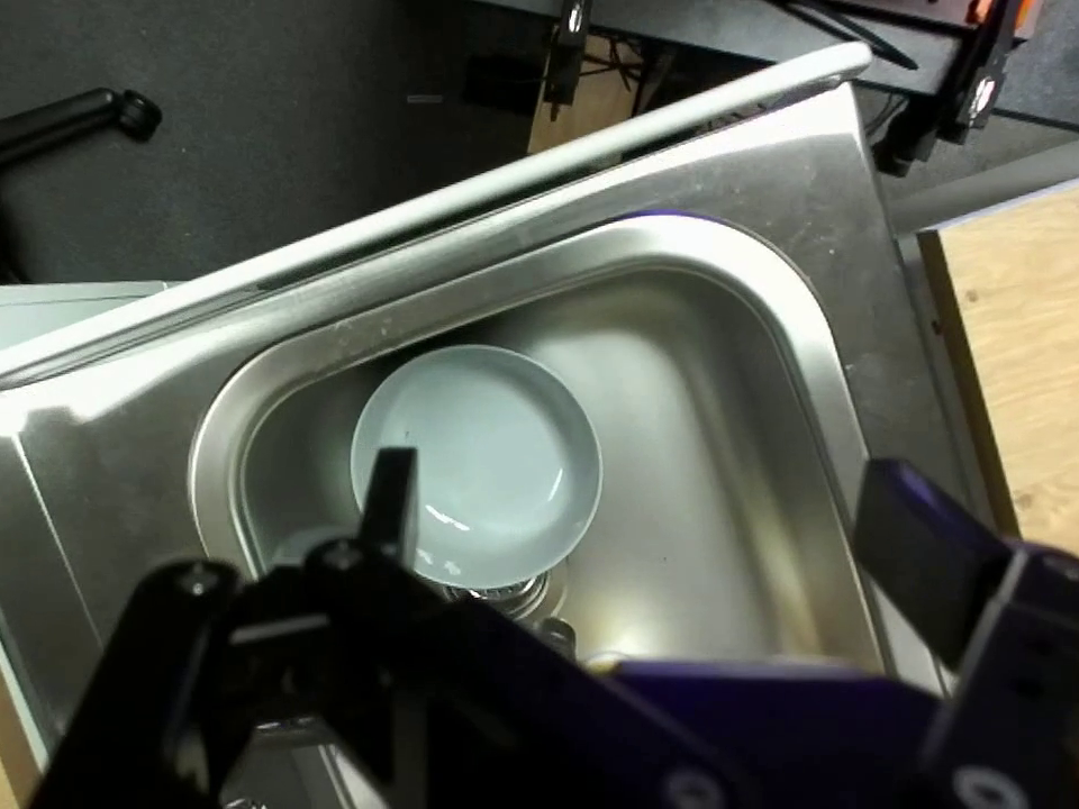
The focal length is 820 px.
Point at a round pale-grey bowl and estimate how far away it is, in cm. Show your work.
Location: (490, 450)
Edges: (399, 369), (560, 562)
Size in pixels = √((560 − 399)² + (562 − 369)²) = 251 px
Physical size ≈ 18.3 cm
Depth = focal length × physical size ÷ size in pixels = 820 × 18.3 ÷ 251 = 59.8 cm
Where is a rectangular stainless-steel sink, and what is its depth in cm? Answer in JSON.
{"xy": [709, 483], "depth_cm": 63.3}
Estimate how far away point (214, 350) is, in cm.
47.8
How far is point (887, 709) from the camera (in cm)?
9.1
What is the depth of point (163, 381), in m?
0.486
